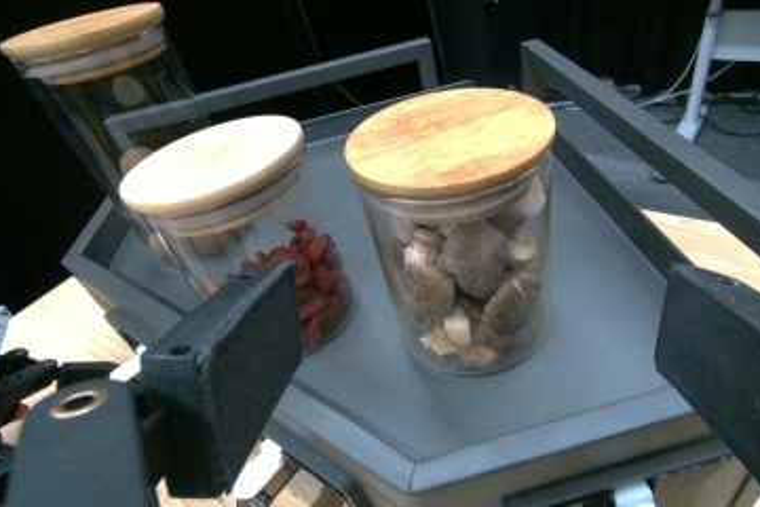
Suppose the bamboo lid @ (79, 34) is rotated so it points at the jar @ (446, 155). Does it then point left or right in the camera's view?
right
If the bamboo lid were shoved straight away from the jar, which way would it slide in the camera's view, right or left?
left
